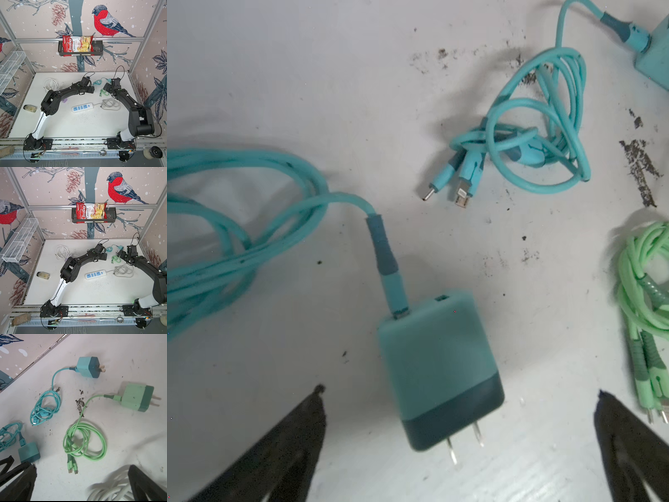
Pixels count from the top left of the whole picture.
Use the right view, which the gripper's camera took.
Getting the TCP in line with the teal plug at (440, 370) takes 0.7 centimetres left and 0.1 centimetres up.
The forward offset of the teal plug at (440, 370) from the gripper's fingertips along the approach axis is 1.2 centimetres.
